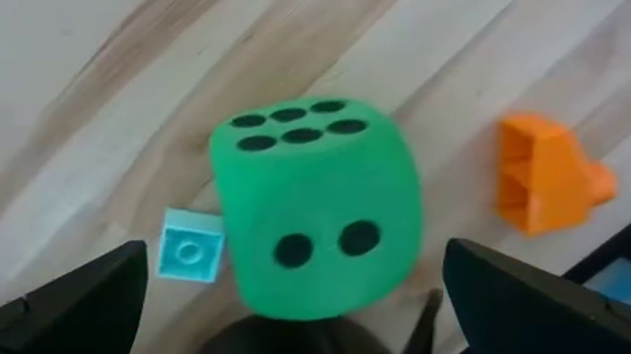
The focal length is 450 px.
Q1. Which of the green dotted foam die @ (312, 156) or the small blue brick @ (191, 250) does not have the other one to its left, from the camera's view?
A1. the small blue brick

Q2. Would a small leftward shift of the gripper, as seen by the wrist camera, take it toward or away from the small blue brick @ (191, 250)?
A2. toward

Q3. For a loop over y counting up from 0 in top-left-origin pixel coordinates, which is reached first, the small blue brick @ (191, 250) or the green dotted foam die @ (312, 156)?
A3. the green dotted foam die

